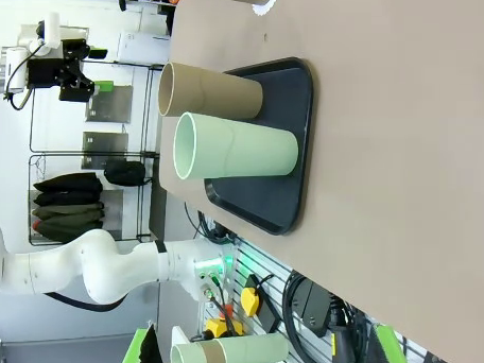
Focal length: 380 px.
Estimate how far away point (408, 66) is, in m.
0.358
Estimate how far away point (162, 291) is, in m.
4.472
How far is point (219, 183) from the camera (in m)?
0.768
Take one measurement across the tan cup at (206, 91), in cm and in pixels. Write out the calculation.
Actual size: about 17.0 cm
Edge pixels: (159, 89), (262, 94)
Size in pixels = sqrt((262 - 159)^2 + (94 - 89)^2) = 103 px
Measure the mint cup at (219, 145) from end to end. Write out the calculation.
Actual size: about 17.3 cm
Edge pixels: (174, 145), (297, 145)
Size in pixels = 297 - 174 = 123 px
